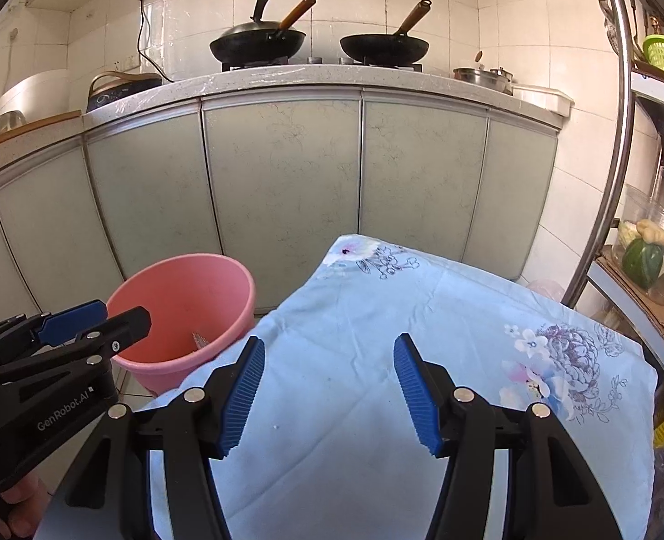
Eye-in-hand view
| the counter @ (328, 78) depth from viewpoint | 0.546 metres |
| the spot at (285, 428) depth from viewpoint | 0.204 metres |
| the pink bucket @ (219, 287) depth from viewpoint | 0.424 metres |
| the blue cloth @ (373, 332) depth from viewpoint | 0.295 metres |
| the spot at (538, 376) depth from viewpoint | 0.229 metres |
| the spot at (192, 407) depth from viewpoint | 0.068 metres |
